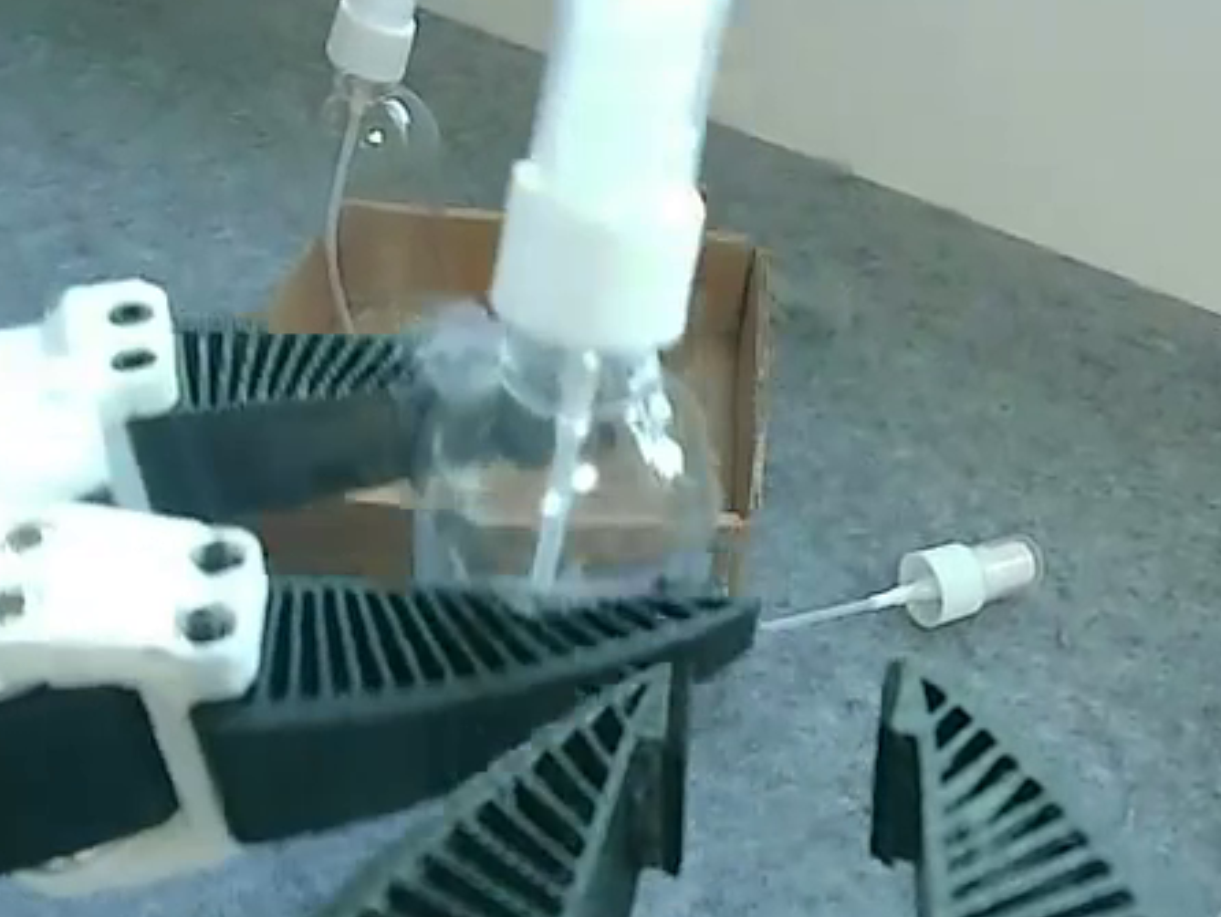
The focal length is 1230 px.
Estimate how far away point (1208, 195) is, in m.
0.49
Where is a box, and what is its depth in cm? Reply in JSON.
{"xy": [412, 258], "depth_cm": 43.6}
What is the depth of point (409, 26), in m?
0.36
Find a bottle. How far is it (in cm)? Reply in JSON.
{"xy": [387, 130], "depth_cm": 38.2}
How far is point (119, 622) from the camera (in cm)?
12.7
